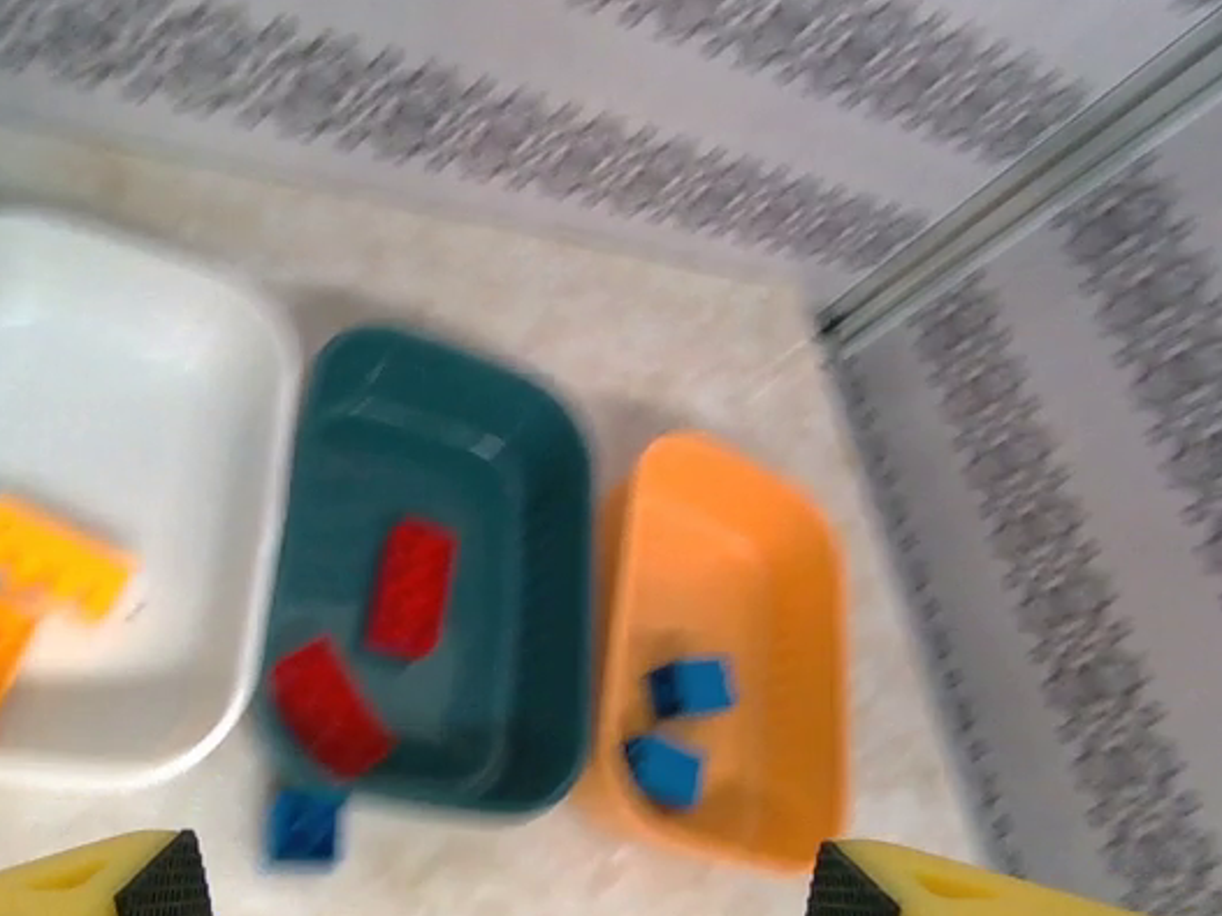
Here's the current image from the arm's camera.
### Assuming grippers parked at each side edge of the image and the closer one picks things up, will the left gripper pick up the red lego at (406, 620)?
Yes

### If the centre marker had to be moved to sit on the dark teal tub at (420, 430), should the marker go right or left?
Left

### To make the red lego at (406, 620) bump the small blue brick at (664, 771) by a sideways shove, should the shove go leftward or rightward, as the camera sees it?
Rightward

